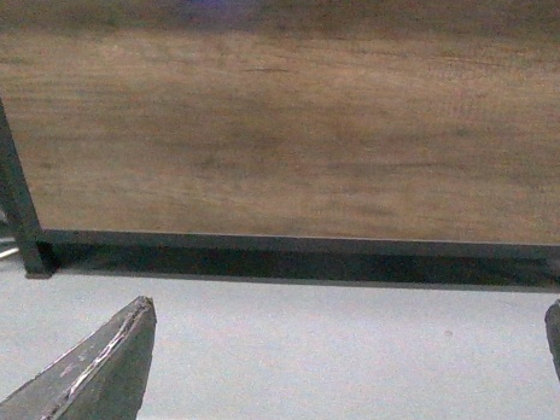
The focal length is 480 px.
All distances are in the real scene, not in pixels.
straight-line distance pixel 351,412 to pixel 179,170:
0.435 metres
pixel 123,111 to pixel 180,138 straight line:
0.088 metres
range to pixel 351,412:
0.663 metres
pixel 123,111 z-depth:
0.706 metres
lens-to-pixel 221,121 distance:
0.696 metres
